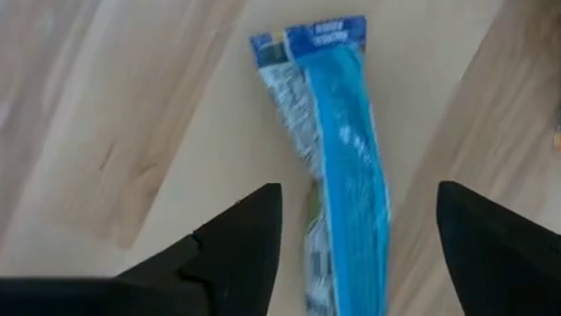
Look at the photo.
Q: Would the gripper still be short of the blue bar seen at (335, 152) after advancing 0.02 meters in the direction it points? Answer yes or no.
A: Yes
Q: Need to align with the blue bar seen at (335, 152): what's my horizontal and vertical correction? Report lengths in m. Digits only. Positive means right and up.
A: -0.007, +0.001
